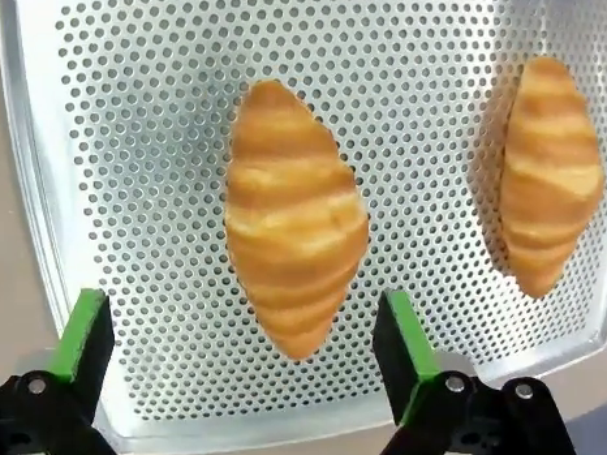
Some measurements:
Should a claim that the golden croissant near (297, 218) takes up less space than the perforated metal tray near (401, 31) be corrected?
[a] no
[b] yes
a
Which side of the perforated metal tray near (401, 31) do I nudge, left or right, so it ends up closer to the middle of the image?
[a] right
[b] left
a
